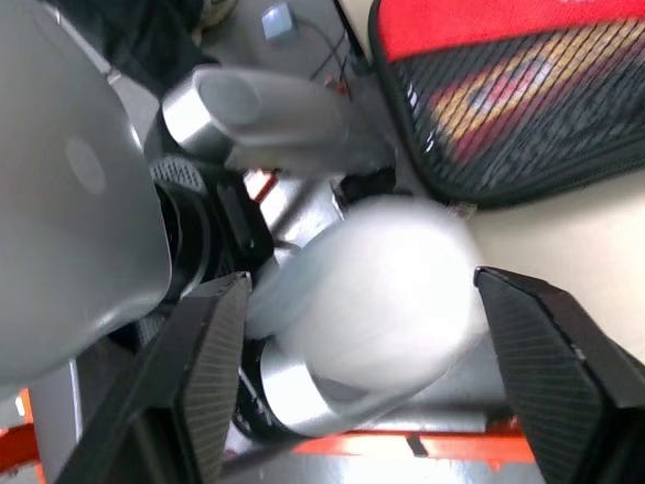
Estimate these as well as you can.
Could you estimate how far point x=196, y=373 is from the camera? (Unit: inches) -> 2.7 in
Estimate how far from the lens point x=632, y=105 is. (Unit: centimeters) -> 21.7 cm
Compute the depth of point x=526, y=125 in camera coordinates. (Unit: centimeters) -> 24.5 cm
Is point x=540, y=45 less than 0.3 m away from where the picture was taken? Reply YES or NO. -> YES
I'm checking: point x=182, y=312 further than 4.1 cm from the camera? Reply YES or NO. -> YES
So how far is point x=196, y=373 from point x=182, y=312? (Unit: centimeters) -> 1.6 cm
